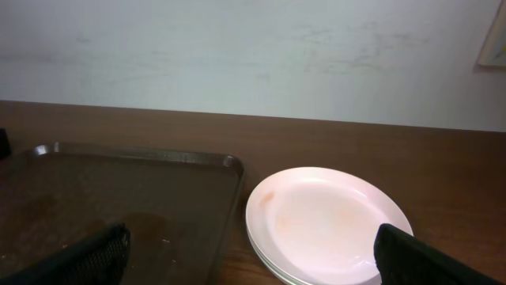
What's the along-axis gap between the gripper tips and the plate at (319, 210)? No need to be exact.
19 cm.
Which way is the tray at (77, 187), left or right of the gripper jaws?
Left.
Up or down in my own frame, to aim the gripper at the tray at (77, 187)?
Down.
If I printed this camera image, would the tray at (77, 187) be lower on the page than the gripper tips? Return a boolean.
False.
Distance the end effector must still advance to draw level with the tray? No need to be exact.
25 cm.
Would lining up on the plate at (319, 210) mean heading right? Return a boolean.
True
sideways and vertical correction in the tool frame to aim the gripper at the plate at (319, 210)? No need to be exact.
Right 9 cm / down 15 cm.
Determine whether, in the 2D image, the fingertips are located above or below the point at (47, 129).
Below.
